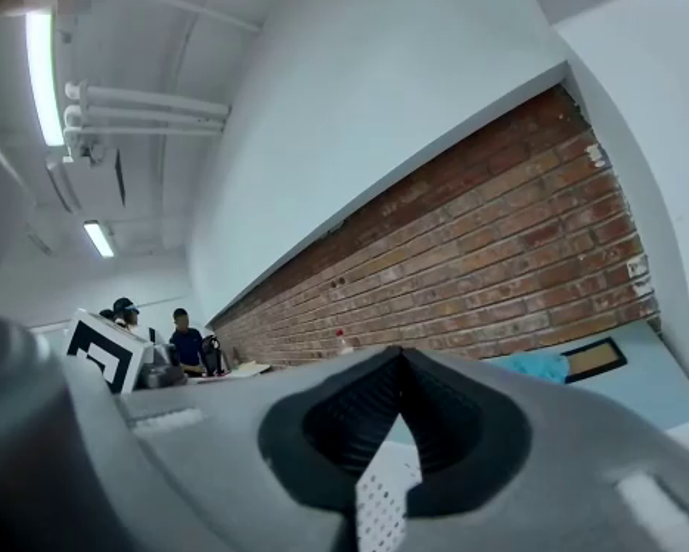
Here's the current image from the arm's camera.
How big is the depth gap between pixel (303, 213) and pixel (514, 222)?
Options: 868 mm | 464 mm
464 mm

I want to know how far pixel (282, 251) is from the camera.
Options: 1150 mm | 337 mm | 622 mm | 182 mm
1150 mm

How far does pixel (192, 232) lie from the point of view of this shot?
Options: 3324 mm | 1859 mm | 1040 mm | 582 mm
3324 mm

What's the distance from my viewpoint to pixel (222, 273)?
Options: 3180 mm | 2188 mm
2188 mm

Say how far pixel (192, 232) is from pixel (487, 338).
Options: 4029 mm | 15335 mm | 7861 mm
4029 mm

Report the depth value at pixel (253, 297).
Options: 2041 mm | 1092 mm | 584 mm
2041 mm

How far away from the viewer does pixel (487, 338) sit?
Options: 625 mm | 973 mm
625 mm

